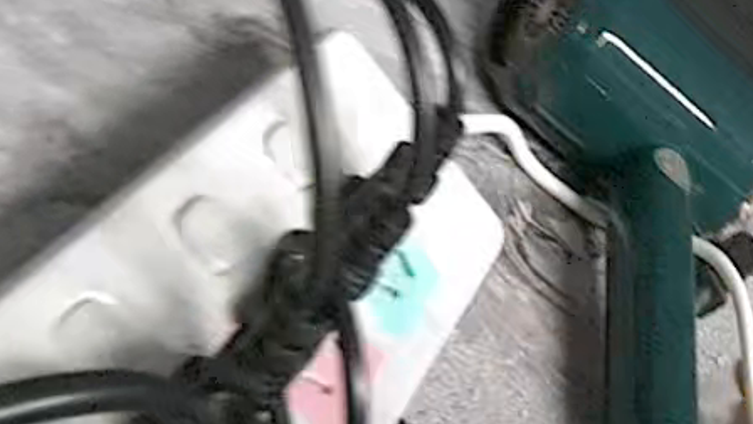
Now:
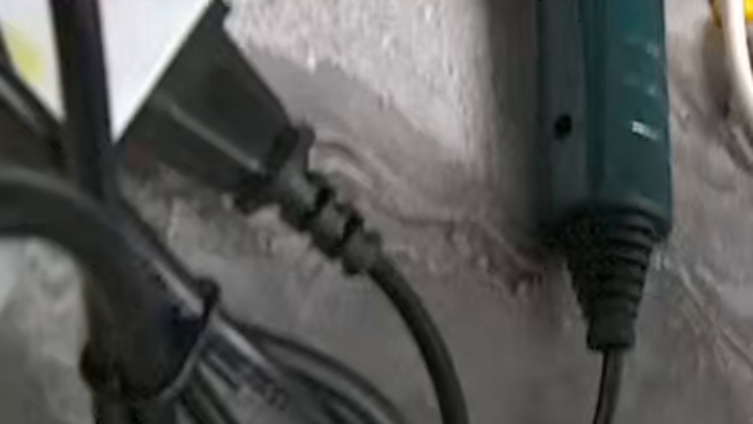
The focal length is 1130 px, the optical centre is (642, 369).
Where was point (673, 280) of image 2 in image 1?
out of view
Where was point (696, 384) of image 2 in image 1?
out of view
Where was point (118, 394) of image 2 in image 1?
out of view
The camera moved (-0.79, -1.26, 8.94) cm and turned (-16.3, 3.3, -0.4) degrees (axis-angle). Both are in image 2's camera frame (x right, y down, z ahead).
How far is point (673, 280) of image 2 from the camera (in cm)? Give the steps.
Match in image 1: out of view, so can't triangulate
Depth ≈ 33.0 cm
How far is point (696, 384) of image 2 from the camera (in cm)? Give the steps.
Match in image 1: out of view, so can't triangulate
Depth ≈ 32.6 cm
